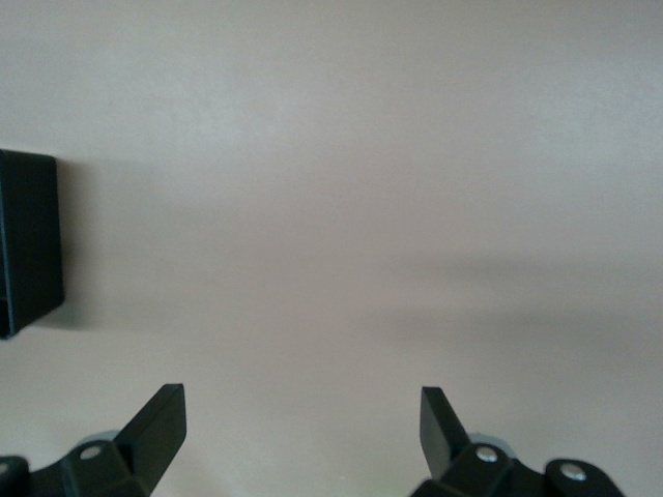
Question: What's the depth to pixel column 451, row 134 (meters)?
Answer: About 0.512 meters from the camera.

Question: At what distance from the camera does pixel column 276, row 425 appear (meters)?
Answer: Somewhere near 0.616 meters.

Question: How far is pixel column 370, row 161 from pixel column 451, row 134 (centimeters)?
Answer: Somewhere around 10.8 centimeters.

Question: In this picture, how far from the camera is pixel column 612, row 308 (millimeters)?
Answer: Estimated at 542 millimeters.

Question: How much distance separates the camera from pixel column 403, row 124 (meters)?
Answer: I'd estimate 0.514 meters.

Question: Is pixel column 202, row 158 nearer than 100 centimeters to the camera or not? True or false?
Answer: true

